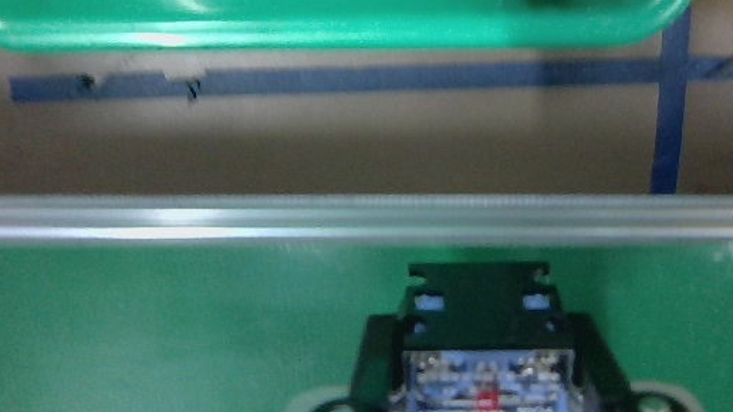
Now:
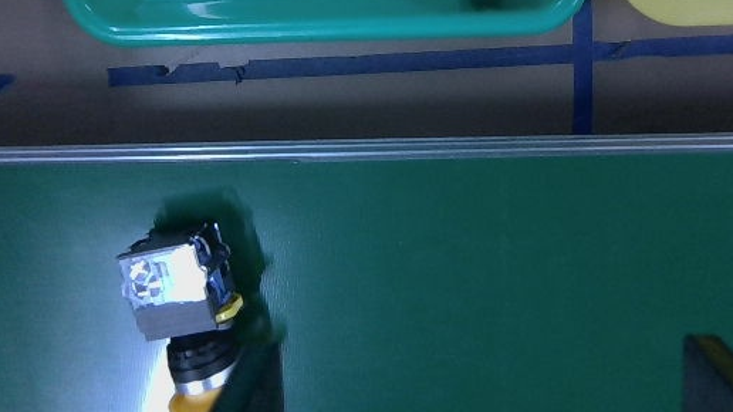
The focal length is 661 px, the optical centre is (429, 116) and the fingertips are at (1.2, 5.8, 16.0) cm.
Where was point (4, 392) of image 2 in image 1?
out of view
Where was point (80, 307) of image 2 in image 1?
out of view
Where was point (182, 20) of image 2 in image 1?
[110, 12]
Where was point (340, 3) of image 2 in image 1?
out of view
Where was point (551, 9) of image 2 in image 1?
[645, 9]
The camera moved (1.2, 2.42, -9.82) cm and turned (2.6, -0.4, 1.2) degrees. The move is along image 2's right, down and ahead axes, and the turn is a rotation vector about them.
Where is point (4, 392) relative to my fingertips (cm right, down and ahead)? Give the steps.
Match in image 1: out of view, so can't triangulate
Estimated depth ≈ 30.6 cm
Right of the camera ≈ -19.8 cm
Down from the camera ≈ 12.9 cm
Offset = (right, down, depth) - fingertips = (-19.8, 12.9, 30.6) - (1.2, 5.8, 16.0) = (-21.0, 7.1, 14.6) cm
Would the fingertips close on that exact spot? no
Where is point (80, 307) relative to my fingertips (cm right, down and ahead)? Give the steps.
Match in image 1: out of view, so can't triangulate
Estimated depth ≈ 29.8 cm
Right of the camera = (x - centre x) * depth / focal length = (80 - 429) * 29.8 / 661 = -15.7 cm
Down from the camera = (y - centre y) * depth / focal length = (307 - 116) * 29.8 / 661 = 8.6 cm
Offset = (right, down, depth) - fingertips = (-15.7, 8.6, 29.8) - (1.2, 5.8, 16.0) = (-16.9, 2.8, 13.8) cm
Would the fingertips close on that exact spot? no
